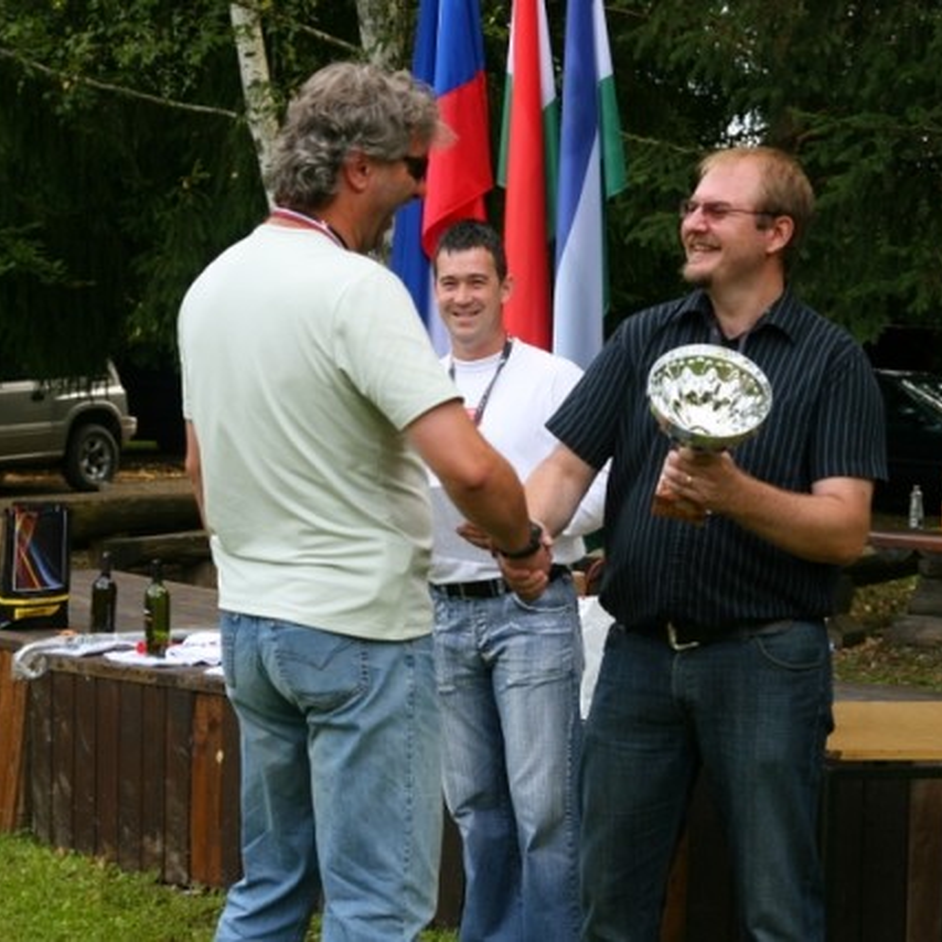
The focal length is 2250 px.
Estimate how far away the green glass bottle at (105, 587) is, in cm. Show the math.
Opposite edges: (105, 551), (102, 633)
True span ~ 27.3 cm
Span in the image = sqrt((105 - 102)**2 + (633 - 551)**2) = 82 px
Distance from the camera = focal length * true span / span in the image = 2250 * 27.3 / 82 = 749.1 cm
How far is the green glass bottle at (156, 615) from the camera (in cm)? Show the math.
Opposite edges: (158, 560), (157, 657)
True span ~ 30.3 cm
Span in the image = sqrt((158 - 157)**2 + (657 - 560)**2) = 97 px
Distance from the camera = focal length * true span / span in the image = 2250 * 30.3 / 97 = 702.8 cm
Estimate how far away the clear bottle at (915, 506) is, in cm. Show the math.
Opposite edges: (916, 484), (916, 529)
True span ~ 24.6 cm
Span in the image = 529 - 484 = 45 px
Distance from the camera = focal length * true span / span in the image = 2250 * 24.6 / 45 = 1230.0 cm
